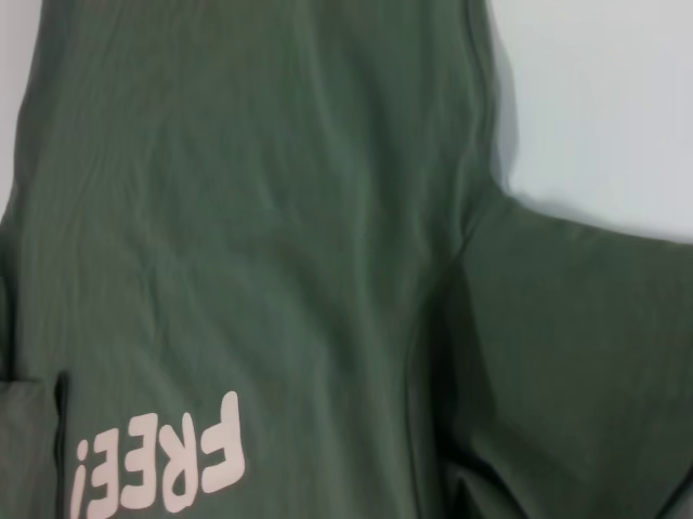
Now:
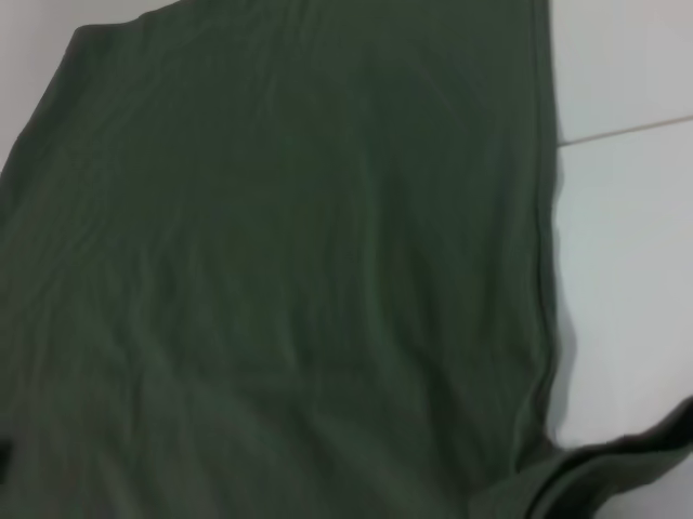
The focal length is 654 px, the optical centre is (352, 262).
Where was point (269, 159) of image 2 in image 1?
[220, 32]
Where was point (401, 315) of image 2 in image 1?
[354, 123]
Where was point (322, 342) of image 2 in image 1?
[291, 178]
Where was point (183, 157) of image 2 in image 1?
[151, 64]
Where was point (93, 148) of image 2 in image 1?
[81, 91]
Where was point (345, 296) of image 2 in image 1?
[305, 128]
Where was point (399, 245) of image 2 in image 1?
[343, 59]
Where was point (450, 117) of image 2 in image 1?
out of view
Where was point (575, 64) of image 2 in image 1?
out of view
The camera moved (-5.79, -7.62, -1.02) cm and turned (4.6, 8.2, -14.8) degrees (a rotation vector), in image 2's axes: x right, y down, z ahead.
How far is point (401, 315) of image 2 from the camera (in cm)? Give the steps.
Same point in image 1: (354, 123)
Lens distortion: small
Corrected for the turn = (354, 123) rotated by (-4.6, -8.2, 14.8) degrees = (290, 169)
Disparity in y = 169 − 315 = -146 px
Pixels from centre = 169 − 262 = -93 px
Depth = (focal length × move down − pixels from centre × move ahead) / disparity = (654 × (-7.62) − (-93) × (-1.02)) / (-146) = (-4983.48 − 94.86) / (-146) = -5078.34 / (-146) = 34.8 cm
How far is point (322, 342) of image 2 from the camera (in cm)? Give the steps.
Same point in image 1: (291, 178)
Lens distortion: small
Corrected for the turn = (291, 178) rotated by (-4.6, -8.2, 14.8) degrees = (214, 204)
Disparity in y = 204 − 342 = -138 px
Pixels from centre = 204 − 262 = -58 px
Depth = (focal length × move down − pixels from centre × move ahead) / disparity = (654 × (-7.62) − (-58) × (-1.02)) / (-138) = (-4983.48 − 59.16) / (-138) = -5042.64 / (-138) = 36.5 cm
